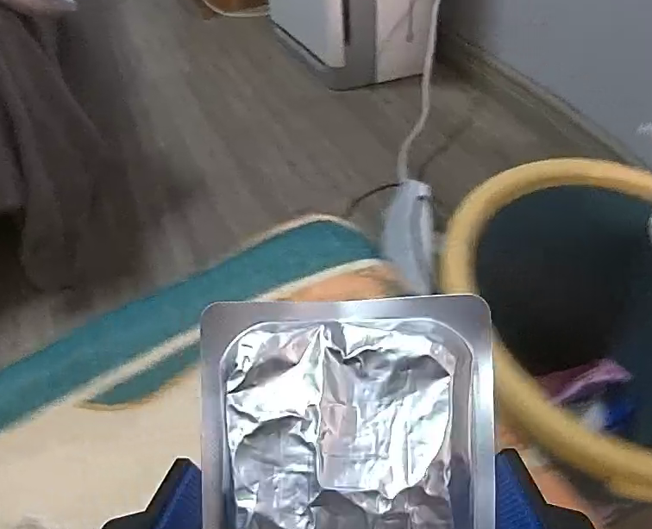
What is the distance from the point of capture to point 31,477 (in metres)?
0.245

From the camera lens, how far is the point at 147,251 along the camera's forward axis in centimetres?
71.2

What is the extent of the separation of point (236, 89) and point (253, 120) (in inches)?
5.86

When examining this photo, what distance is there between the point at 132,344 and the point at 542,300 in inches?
13.30

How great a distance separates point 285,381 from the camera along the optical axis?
10.6cm

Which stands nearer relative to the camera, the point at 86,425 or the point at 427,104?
the point at 86,425

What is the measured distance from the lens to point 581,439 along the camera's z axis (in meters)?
0.215

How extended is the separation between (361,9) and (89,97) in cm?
63.5

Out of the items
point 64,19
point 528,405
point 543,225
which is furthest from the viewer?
point 64,19

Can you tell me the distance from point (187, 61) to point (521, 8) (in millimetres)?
749

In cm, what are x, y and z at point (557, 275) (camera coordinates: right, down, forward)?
(19.5, 0.5, 42.0)

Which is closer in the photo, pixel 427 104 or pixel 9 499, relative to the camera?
pixel 9 499

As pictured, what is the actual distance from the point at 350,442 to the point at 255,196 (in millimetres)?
697

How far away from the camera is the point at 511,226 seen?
0.362 metres

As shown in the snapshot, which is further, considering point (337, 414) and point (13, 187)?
point (13, 187)

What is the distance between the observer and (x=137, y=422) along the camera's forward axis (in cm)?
26.7

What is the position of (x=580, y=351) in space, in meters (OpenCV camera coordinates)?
(0.248, 0.080, 0.470)

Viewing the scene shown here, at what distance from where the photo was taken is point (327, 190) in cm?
78.0

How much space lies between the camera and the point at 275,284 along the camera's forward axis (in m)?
0.322

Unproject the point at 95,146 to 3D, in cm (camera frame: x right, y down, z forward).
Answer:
(-35.6, -19.1, 75.7)

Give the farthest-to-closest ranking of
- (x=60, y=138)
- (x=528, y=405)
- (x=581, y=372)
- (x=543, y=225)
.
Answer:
(x=60, y=138) > (x=581, y=372) > (x=543, y=225) > (x=528, y=405)

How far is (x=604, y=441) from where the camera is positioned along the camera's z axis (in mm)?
213

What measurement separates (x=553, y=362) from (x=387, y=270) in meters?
0.240
